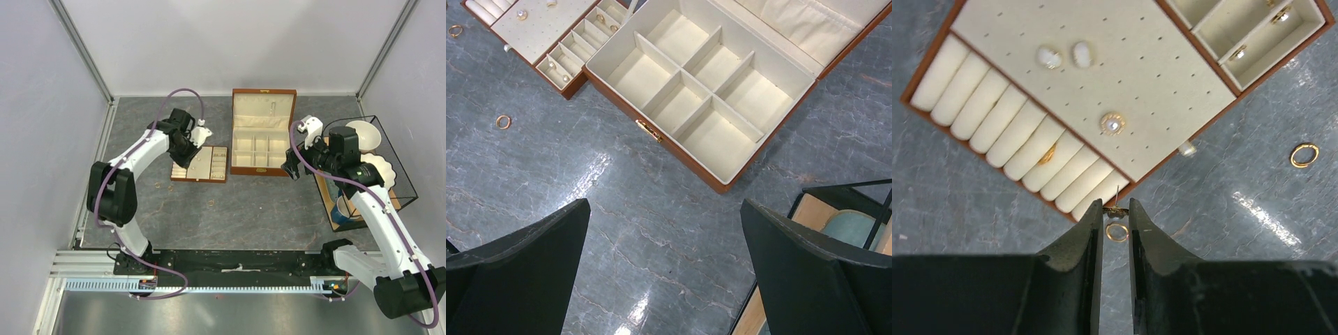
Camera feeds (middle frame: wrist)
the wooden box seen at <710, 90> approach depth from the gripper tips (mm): 245
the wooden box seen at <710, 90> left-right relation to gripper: right
